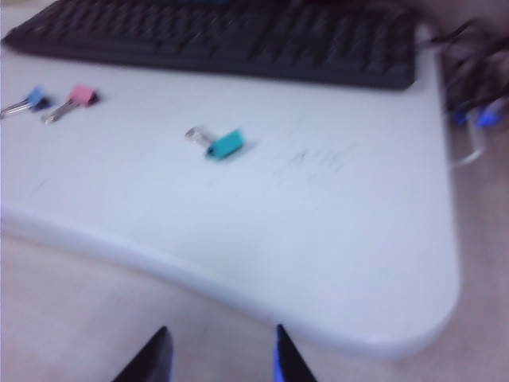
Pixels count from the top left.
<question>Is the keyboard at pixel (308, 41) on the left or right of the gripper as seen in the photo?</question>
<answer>right</answer>
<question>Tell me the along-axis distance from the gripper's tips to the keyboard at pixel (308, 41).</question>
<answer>I'd say 31.9cm.</answer>
